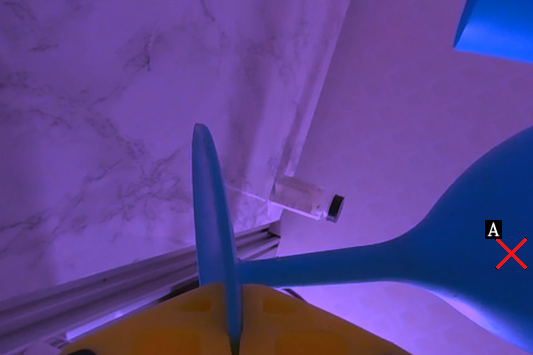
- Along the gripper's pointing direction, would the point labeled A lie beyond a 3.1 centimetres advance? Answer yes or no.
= no
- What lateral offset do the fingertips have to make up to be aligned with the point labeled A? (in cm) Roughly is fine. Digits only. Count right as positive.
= 7
